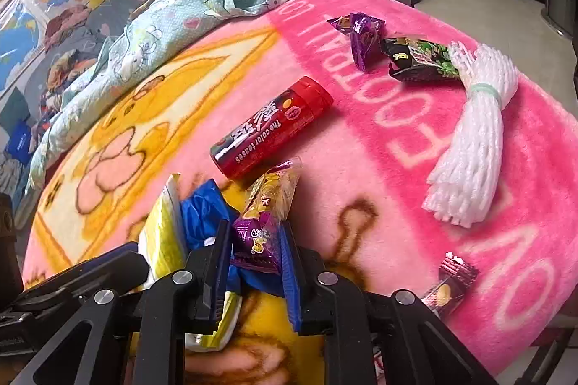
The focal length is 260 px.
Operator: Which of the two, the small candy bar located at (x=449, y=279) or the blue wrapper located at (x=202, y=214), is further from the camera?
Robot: The blue wrapper, by depth.
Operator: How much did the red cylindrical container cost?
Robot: Can't tell from the photo
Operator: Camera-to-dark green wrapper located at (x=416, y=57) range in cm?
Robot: Around 14.8 centimeters.
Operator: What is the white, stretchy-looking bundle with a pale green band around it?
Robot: A bundle of foam netting
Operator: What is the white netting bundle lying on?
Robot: It is lying on the pink patterned cloth.
